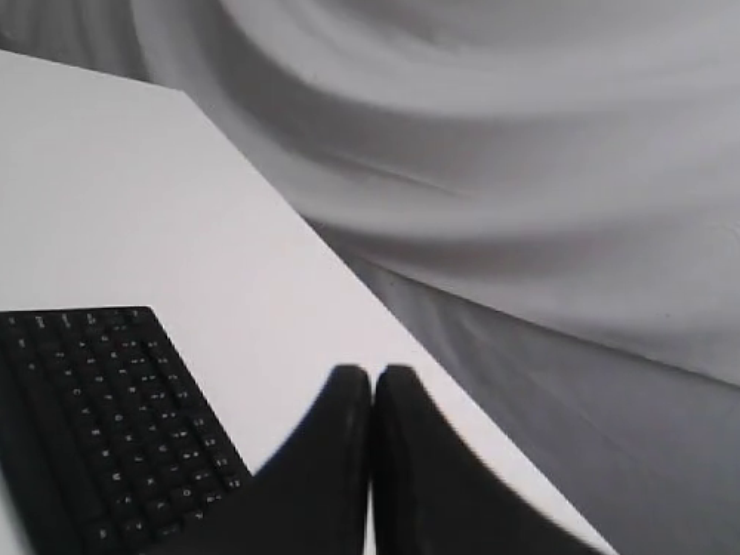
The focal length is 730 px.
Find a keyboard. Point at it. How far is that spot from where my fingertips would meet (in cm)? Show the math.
Where the fingertips would meet: at (372, 456), depth ≈ 12.0 cm
Keyboard: at (116, 452), depth ≈ 47.6 cm
Forward = object depth - fingertip depth = 47.6 - 12.0 = 35.6 cm
Right of the fingertips ≈ -16.2 cm
Down from the fingertips ≈ 9.6 cm
Distance = sqrt(forward^2 + right^2 + down^2) = sqrt(35.6^2 + (-16.2)^2 + 9.6^2) = 40.3 cm
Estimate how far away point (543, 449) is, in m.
1.221
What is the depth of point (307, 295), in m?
0.810
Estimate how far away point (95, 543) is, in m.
0.415
